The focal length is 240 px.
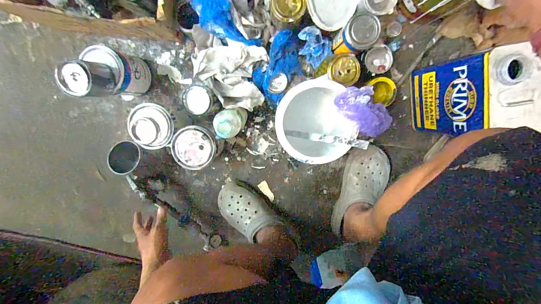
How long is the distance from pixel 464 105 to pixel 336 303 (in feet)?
1.460

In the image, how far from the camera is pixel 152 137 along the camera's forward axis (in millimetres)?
558

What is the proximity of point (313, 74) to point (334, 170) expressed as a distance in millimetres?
279

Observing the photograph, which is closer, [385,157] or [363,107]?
[363,107]

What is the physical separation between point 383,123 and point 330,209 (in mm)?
332

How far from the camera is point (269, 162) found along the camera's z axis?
0.696 meters

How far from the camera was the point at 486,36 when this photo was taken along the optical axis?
0.554 meters

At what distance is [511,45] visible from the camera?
1.234 ft

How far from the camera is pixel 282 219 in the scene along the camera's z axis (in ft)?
2.260

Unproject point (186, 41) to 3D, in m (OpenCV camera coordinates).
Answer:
(-0.223, -0.291, 0.630)

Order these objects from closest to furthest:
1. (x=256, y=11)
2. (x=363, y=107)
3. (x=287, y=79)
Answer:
(x=363, y=107) → (x=256, y=11) → (x=287, y=79)

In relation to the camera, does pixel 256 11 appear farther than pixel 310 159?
Yes

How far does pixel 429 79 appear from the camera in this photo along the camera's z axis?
1.809 ft

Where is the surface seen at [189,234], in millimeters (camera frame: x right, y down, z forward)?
(-225, 228, 662)

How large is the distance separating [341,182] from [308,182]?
0.314ft

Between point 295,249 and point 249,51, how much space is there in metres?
0.546

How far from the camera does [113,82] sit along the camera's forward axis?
1.760 feet

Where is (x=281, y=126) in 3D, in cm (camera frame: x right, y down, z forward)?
(2.2, -5.0, 47.1)

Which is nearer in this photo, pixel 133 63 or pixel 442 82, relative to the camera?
pixel 442 82

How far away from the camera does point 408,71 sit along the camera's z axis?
2.044ft

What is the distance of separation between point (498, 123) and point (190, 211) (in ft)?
2.386

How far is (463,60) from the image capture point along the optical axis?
1.476ft

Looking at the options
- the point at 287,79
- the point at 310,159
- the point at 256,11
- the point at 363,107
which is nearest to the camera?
the point at 363,107
